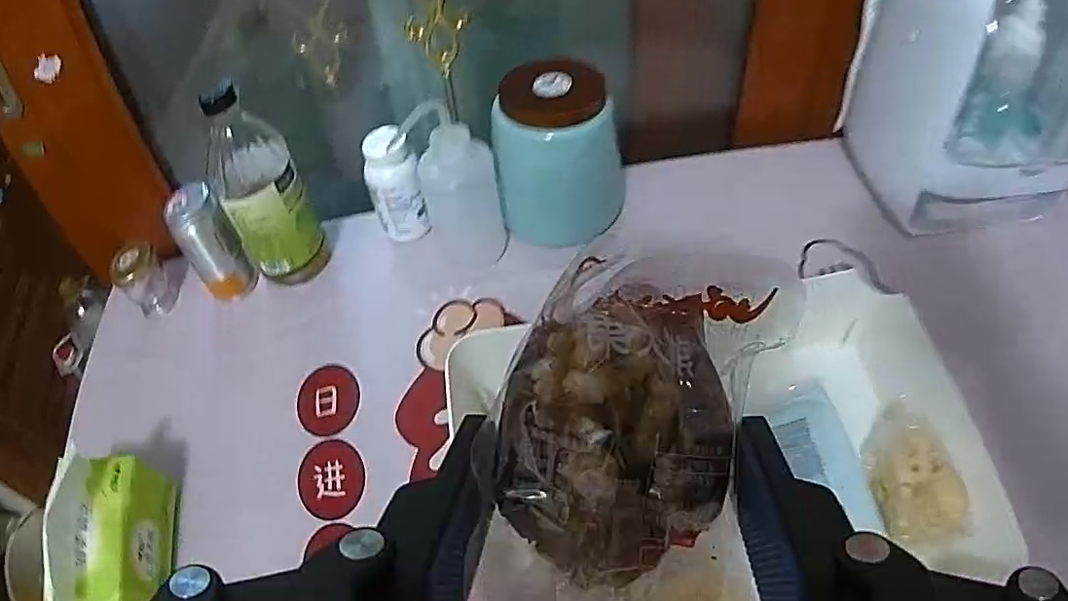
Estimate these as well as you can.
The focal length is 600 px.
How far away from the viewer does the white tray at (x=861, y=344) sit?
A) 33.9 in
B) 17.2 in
B)
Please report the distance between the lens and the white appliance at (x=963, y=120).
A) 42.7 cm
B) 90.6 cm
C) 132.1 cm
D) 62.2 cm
A)
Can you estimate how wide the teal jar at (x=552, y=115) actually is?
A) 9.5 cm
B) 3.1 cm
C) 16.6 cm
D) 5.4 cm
A)
